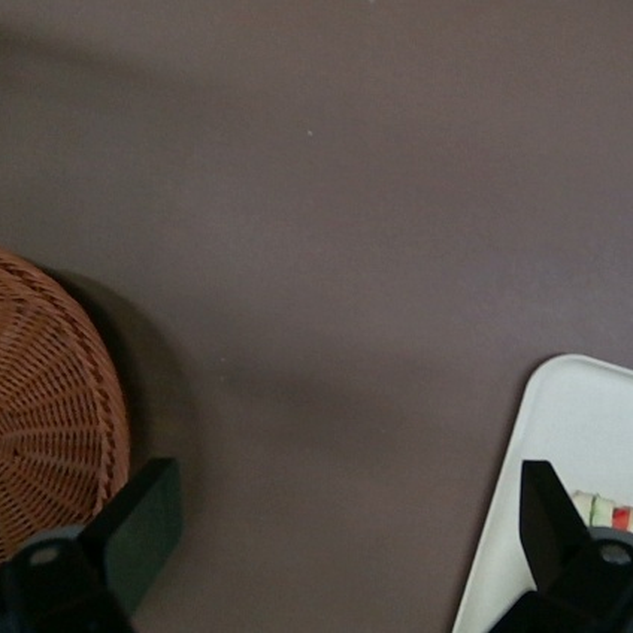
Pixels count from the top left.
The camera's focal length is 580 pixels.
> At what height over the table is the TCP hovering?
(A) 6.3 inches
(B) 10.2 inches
(B)
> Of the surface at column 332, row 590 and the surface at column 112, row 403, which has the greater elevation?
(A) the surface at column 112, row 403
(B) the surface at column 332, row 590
(A)
